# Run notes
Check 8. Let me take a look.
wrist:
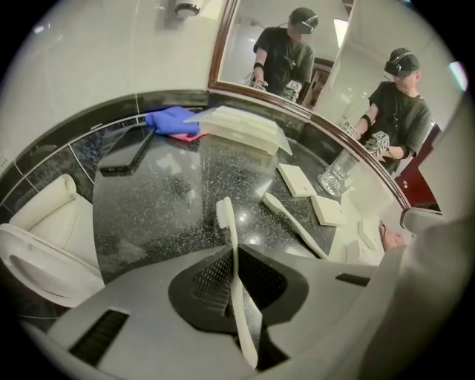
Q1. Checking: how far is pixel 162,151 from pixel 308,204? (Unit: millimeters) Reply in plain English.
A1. I'd say 306 mm.

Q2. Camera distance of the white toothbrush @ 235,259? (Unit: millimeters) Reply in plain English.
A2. Maybe 99 mm.

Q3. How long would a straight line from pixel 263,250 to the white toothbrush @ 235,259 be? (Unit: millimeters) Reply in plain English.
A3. It's about 29 mm.

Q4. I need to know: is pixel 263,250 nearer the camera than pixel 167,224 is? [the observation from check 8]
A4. yes

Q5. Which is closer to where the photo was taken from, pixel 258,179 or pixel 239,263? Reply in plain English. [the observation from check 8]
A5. Pixel 239,263, I think.

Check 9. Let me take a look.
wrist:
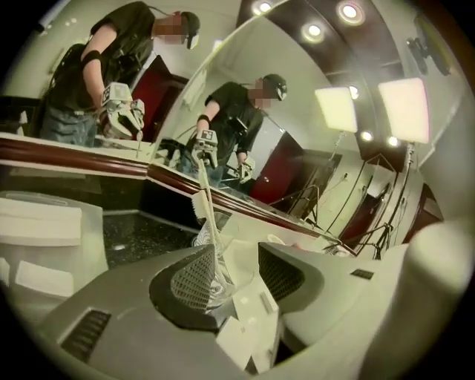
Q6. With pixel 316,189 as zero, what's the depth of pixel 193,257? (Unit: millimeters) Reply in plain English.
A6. Roughly -757 mm.

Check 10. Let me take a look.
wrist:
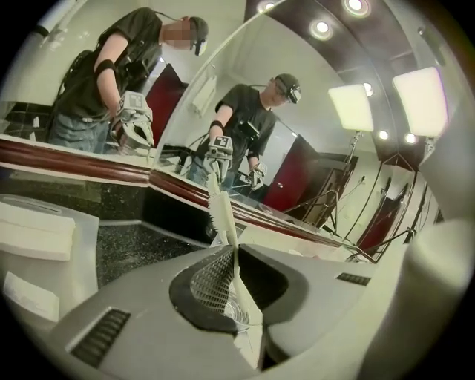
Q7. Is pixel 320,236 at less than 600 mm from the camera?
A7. yes

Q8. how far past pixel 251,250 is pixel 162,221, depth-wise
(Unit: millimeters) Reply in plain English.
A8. My estimate is 129 mm.

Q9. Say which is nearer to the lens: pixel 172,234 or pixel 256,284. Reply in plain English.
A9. That's pixel 256,284.

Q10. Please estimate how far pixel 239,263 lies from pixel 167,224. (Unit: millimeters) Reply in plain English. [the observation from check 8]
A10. I'd say 91 mm.

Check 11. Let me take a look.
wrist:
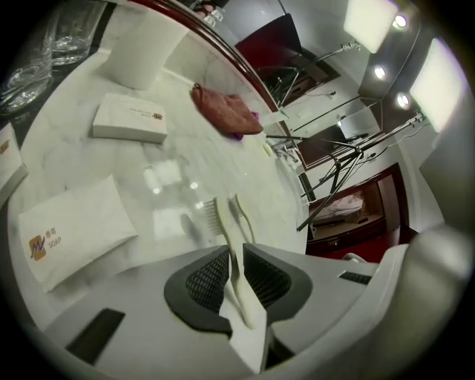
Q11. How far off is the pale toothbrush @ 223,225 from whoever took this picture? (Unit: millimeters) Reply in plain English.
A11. The pale toothbrush @ 223,225 sits about 109 mm away.

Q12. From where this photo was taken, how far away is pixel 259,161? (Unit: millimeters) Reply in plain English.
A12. Pixel 259,161 sits about 320 mm away.

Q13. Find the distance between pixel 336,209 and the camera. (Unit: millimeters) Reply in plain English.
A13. The camera is 1819 mm from pixel 336,209.

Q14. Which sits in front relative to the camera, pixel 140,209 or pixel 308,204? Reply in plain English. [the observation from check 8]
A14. I'd say pixel 140,209.

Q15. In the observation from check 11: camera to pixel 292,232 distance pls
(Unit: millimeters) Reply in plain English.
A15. The depth is 328 mm.

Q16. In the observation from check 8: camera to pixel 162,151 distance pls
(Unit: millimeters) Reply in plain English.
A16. Looks like 198 mm.

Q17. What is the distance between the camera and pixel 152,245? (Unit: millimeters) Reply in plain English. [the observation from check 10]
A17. I'd say 180 mm.

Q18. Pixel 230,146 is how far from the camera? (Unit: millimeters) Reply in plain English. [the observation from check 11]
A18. That's 226 mm.

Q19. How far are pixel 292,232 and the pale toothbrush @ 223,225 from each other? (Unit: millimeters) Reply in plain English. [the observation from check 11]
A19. Close to 315 mm.

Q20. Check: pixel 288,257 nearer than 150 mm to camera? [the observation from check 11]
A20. yes

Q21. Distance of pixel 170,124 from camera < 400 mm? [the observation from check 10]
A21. yes

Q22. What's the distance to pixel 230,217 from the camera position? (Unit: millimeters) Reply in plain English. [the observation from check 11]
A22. That's 148 mm.

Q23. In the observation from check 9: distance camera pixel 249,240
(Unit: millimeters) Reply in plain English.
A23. Close to 370 mm.

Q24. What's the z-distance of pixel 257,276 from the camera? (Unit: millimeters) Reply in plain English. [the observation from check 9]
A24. 245 mm, roughly.

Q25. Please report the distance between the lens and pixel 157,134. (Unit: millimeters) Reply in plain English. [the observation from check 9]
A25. I'd say 190 mm.

